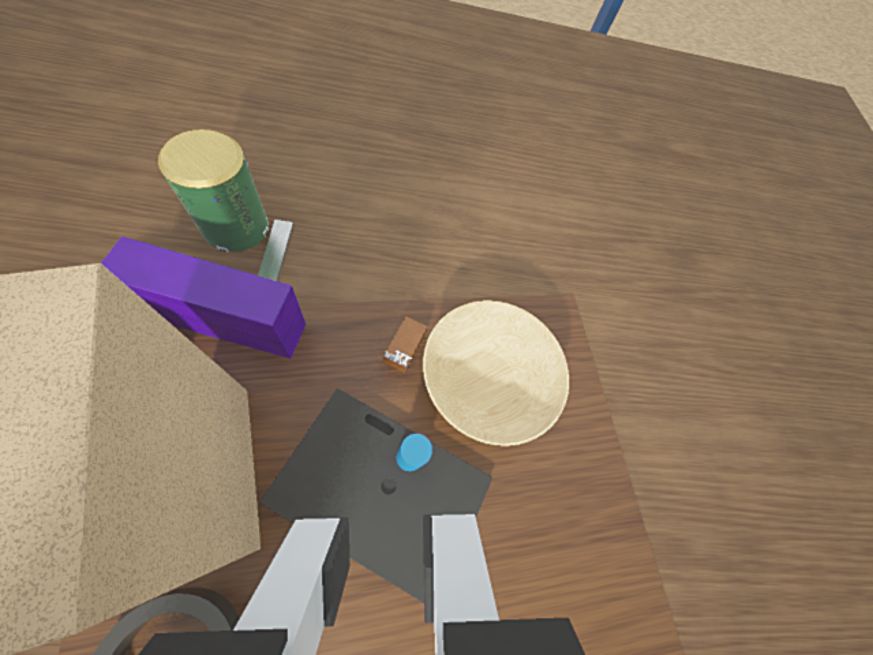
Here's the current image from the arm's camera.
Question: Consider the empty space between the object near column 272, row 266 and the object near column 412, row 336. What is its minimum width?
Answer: Around 149 mm.

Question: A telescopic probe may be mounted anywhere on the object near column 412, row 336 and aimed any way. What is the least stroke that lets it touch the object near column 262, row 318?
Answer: Around 94 mm.

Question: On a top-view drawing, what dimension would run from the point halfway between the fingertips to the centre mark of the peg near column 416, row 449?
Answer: Around 56 mm.

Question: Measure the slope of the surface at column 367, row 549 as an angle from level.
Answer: Around 0 degrees.

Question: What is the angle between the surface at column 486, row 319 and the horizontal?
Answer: Around 50 degrees.

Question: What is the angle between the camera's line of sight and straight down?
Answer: Around 26 degrees.

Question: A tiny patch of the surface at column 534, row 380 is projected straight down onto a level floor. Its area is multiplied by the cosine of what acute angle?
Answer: Around 43 degrees.

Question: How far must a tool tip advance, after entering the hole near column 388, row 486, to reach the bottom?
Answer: Around 4 mm.

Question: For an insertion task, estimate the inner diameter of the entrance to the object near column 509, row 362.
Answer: Around 147 mm.

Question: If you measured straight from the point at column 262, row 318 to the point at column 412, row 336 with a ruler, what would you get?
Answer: Around 151 mm.

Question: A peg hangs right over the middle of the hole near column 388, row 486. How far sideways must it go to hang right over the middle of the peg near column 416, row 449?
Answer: Around 33 mm.

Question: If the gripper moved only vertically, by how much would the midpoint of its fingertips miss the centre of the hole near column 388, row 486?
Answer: Around 23 mm.

